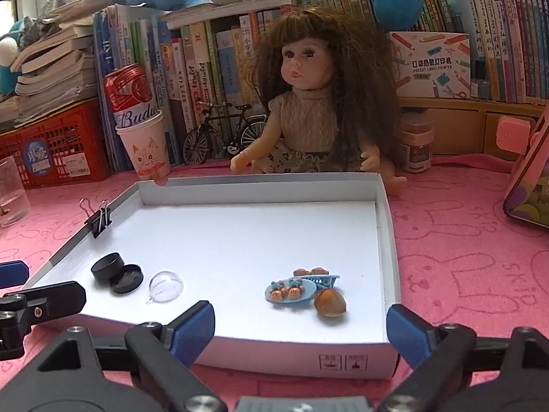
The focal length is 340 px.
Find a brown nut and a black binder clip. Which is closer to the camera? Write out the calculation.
Brown nut: pixel (329, 304), depth ≈ 22.8 cm
Black binder clip: pixel (97, 219), depth ≈ 32.5 cm
Comparison: 22.8 < 32.5
Closer to the camera: brown nut
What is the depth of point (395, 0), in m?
0.389
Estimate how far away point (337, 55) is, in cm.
35.4
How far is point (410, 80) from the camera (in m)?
0.439
